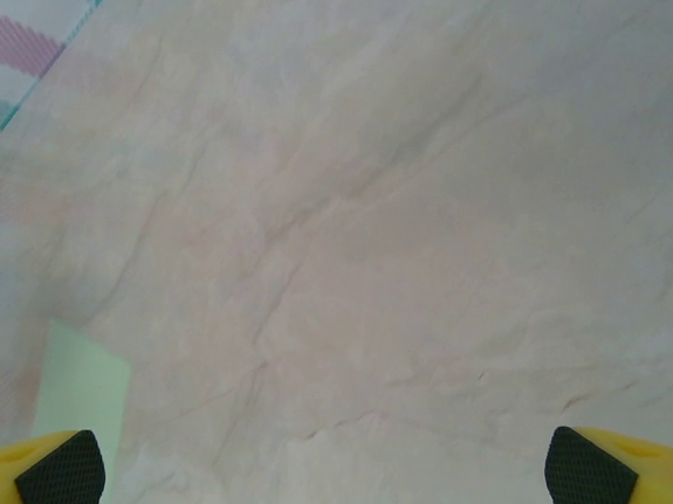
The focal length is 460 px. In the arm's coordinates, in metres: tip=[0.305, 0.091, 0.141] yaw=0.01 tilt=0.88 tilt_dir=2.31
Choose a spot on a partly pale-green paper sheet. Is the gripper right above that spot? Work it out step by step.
Partly pale-green paper sheet: at (86, 379)
Going straight down, the gripper lands at: (519, 397)
Error right in the image ≈ -0.410 m
Error up in the image ≈ -0.004 m
Image right, in the arm's axes = (cos(yaw), sin(yaw)) = (cos(0.01), sin(0.01)) = (1.000, 0.010)
Image up, in the arm's axes = (-sin(yaw), cos(yaw)) = (-0.010, 1.000)
Move = error right × image right + error up × image up = -0.410 × (1.000, 0.010) + (-0.004) × (-0.010, 1.000) = (-0.410, -0.008) m
Goal = tip + move = (0.305, 0.091) + (-0.410, -0.008) = (-0.105, 0.083) m
Distance to move = √((-0.410)² + (-0.008)²) = 0.410 m
Lined up (within 0.02 m)? 0.410 ≥ 0.02, so no
